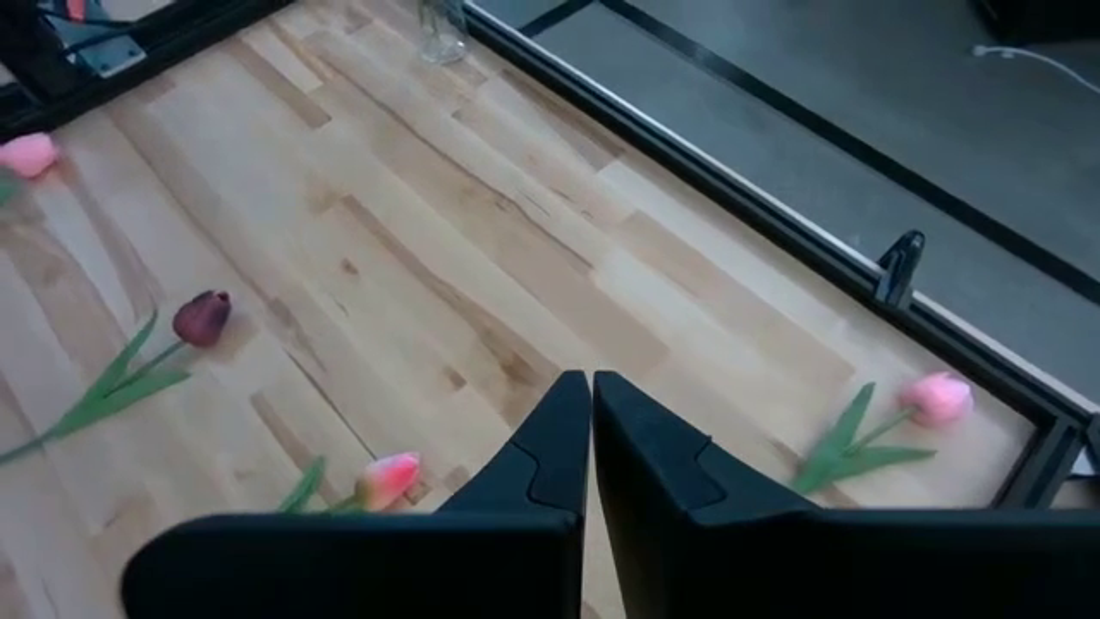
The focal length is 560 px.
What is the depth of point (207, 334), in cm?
44.1
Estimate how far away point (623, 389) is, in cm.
9.7
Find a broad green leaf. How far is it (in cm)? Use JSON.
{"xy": [827, 454], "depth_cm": 39.6}
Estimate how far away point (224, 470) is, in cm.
41.0
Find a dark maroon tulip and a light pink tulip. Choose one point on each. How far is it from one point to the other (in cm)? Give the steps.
Dark maroon tulip: pixel (200, 318), depth ≈ 43.6 cm
Light pink tulip: pixel (941, 398), depth ≈ 39.7 cm
Gap across the image ≈ 55.7 cm
Depth gap = 43.6 - 39.7 = 3.9 cm
Distance = √(gap across the image² + depth gap²) = √(55.7² + 3.9²) = 55.8 cm
